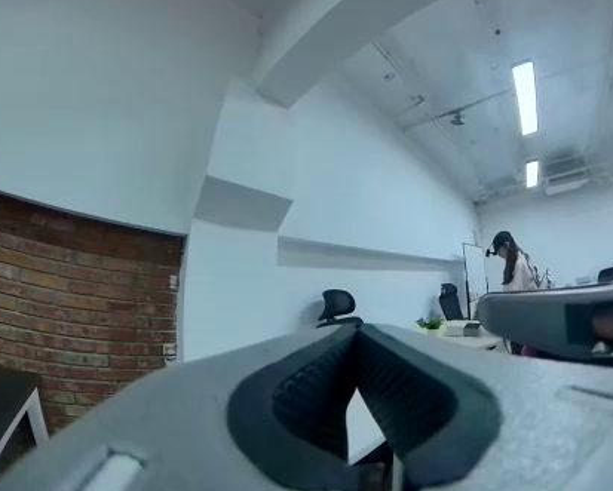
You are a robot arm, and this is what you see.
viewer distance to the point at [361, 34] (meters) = 0.63
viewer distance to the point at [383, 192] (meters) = 1.89
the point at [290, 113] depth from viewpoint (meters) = 1.10
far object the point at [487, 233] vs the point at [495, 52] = point at [487, 233]
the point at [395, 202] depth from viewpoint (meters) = 2.00
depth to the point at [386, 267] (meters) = 2.02
